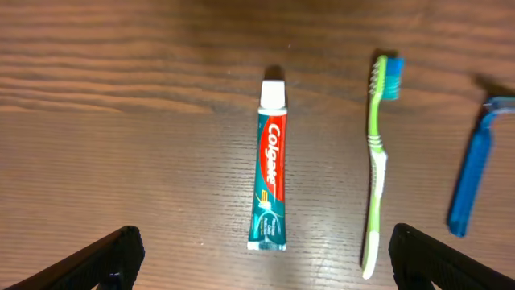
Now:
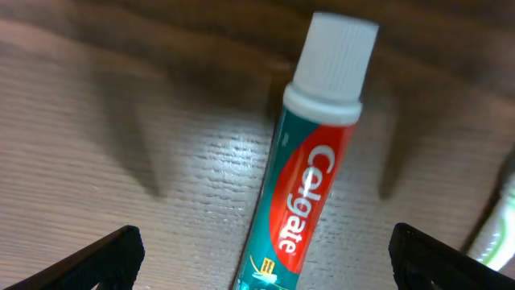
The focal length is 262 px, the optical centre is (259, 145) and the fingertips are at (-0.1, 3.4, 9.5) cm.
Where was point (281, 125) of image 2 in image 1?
[258, 120]
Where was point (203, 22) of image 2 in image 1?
[226, 88]
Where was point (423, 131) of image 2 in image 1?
[320, 120]
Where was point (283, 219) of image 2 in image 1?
[266, 163]
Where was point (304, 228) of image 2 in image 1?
[276, 166]
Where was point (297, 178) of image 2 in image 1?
[266, 140]
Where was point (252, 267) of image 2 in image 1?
[257, 200]
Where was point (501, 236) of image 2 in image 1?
[375, 166]
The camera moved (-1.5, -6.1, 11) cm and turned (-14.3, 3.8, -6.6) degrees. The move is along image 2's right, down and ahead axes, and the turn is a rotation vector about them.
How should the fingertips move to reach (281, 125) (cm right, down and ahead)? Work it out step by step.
Same point in image 1: (258, 120)
Lens distortion: small
Without the rotation = (258, 120) rotated by (14.3, -3.8, 6.6) degrees = (247, 50)
Disparity in y = 50 - 125 = -75 px
Pixels from centre = 50 - 145 = -95 px
Depth = (focal length * move down - pixels from centre * move ahead) / disparity = (262 * (-6.1) - (-95) * 11) / (-75) = (-1598.2 - (-1045)) / (-75) = -553.2 / (-75) = 7.4 cm
Right of the camera = (x - centre x) * depth / focal length = (281 - 259) * 7.4 / 262 = 0.6 cm
Down from the camera = (y - centre y) * depth / focal length = (125 - 145) * 7.4 / 262 = -0.6 cm
Offset = (right, down, depth) - fingertips = (0.6, -0.6, 7.4) - (-0.1, 3.4, 9.5) = (0.7, -4.0, -2.1) cm
Is that point where the fingertips would close? no
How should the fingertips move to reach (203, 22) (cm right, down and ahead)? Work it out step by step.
Same point in image 1: (226, 88)
Lens distortion: small, but there's too little parallax to triangulate reliably
Estimated depth: about 7.7 cm
Right of the camera = (x - centre x) * depth / focal length = (203 - 259) * 7.7 / 262 = -1.6 cm
Down from the camera = (y - centre y) * depth / focal length = (22 - 145) * 7.7 / 262 = -3.6 cm
Offset = (right, down, depth) - fingertips = (-1.6, -3.6, 7.7) - (-0.1, 3.4, 9.5) = (-1.5, -7.0, -1.8) cm
Is that point where the fingertips would close? no
